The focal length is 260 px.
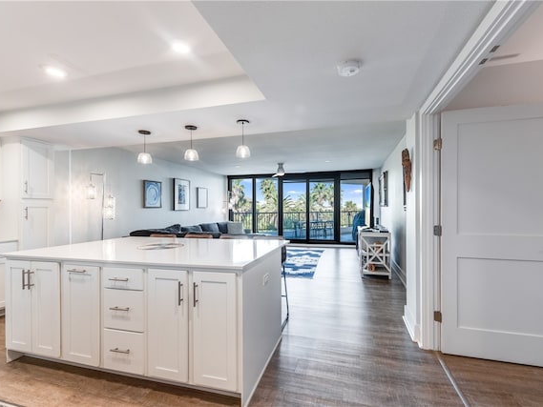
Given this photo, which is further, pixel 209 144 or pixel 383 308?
pixel 209 144

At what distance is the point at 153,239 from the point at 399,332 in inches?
115

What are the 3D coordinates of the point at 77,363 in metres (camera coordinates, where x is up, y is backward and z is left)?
(-1.26, -2.10, 1.51)

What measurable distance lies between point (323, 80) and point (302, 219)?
7.06 m

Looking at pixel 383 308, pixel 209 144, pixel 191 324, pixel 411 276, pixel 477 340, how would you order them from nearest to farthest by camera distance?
pixel 191 324 → pixel 477 340 → pixel 411 276 → pixel 383 308 → pixel 209 144

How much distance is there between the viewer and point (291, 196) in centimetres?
899

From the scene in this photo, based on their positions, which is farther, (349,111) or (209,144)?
(209,144)

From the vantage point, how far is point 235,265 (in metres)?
1.66

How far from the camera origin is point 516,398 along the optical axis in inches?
66.3

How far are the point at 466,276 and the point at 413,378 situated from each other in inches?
37.3

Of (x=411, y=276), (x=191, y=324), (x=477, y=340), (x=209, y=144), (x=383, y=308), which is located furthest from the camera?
(x=209, y=144)

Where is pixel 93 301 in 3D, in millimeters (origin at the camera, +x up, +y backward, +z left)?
(-741, -2015, 1342)

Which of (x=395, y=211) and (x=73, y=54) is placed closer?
(x=73, y=54)

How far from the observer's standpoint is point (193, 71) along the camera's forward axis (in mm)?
2251

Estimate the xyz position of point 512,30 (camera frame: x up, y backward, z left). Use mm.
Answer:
(874, -1282, -1223)

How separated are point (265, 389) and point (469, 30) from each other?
256 centimetres

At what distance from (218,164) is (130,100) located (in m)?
4.46

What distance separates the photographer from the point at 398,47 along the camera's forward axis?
1526mm

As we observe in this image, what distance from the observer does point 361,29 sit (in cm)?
138

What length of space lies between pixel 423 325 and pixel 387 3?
2471 millimetres

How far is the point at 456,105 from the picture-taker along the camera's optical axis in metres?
2.33

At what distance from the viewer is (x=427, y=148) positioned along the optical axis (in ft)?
7.53

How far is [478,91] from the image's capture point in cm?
223
